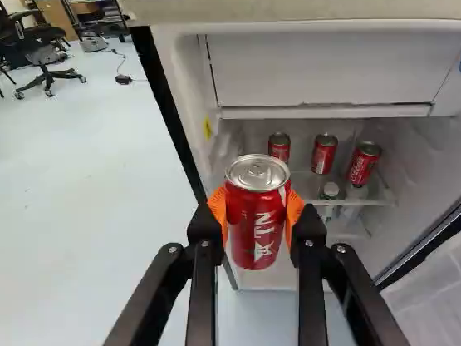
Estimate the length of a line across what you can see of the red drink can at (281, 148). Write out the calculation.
Actual size ≈ 5.5 cm
Edge pixels: (268, 148), (289, 148)
Size in pixels = 289 − 268 = 21 px
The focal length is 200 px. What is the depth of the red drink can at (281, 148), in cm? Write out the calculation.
Distance from the camera = focal length × actual size ÷ size in pixels = 200 × 5.5 ÷ 21 = 52.4 cm
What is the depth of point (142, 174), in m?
1.120
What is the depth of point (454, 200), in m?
0.328
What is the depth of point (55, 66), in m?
2.766
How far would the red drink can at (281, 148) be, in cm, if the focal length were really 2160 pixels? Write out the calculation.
Distance from the camera = focal length × actual size ÷ size in pixels = 2160 × 5.5 ÷ 21 = 565.7 cm
